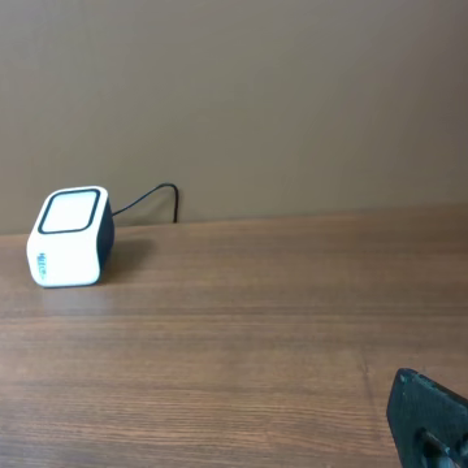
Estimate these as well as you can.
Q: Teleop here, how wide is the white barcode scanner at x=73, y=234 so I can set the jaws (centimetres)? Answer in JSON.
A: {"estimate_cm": 10.3}
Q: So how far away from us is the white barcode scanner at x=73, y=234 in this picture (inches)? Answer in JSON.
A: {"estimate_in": 19.8}
